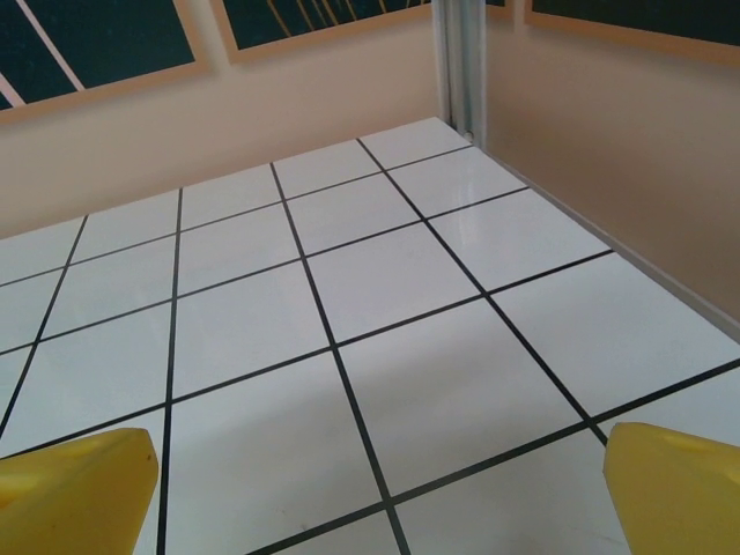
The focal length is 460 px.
From where the camera is, is the point at [564, 516] the more distant one compared to the point at [688, 266]?
[A] Yes
[B] No
Answer:
B
Can you tell me which is farther away, the point at [100, 89] or the point at [97, 362]?
[A] the point at [100, 89]
[B] the point at [97, 362]
Answer:
A
camera to the point at [208, 328] distance pls
[A] 30.6 centimeters
[B] 21.8 centimeters
Answer:
A
Is the point at [594, 39] less than 70 centimeters from the camera?
[A] No
[B] Yes
Answer:
B
